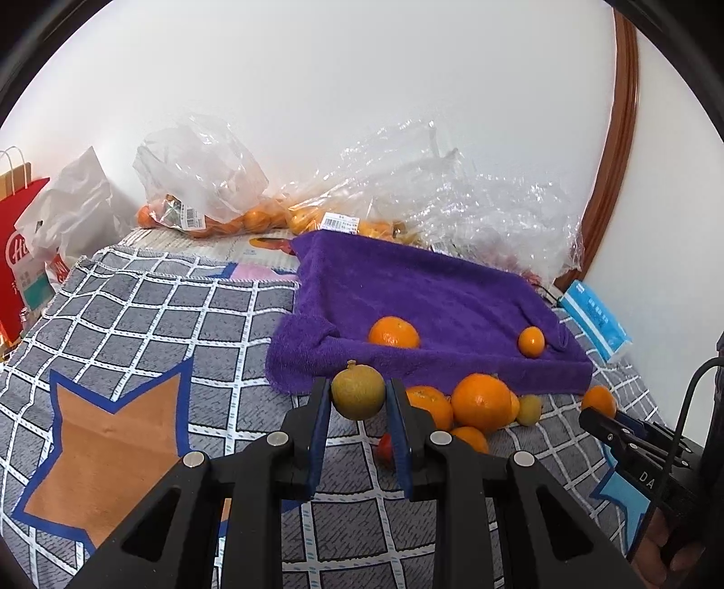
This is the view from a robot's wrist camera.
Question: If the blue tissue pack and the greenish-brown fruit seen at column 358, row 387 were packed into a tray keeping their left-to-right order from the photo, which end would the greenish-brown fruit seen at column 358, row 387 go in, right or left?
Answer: left

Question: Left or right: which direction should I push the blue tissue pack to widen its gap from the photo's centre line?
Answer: right

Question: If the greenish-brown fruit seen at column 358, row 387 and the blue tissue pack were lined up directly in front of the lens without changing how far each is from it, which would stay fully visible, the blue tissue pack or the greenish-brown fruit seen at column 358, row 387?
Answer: the greenish-brown fruit

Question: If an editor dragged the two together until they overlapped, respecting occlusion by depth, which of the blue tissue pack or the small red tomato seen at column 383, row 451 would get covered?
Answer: the blue tissue pack

